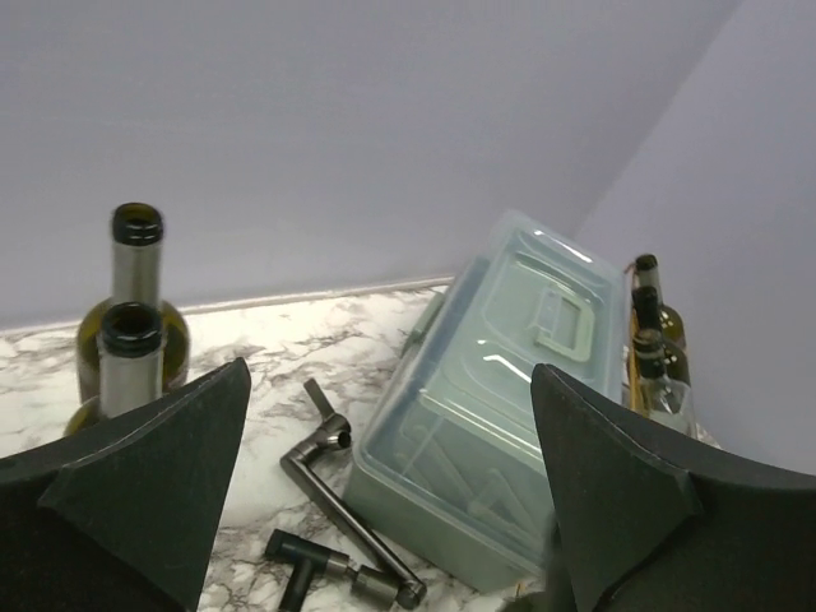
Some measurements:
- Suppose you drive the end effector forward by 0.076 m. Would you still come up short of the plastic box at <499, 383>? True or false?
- true
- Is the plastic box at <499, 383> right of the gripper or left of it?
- right
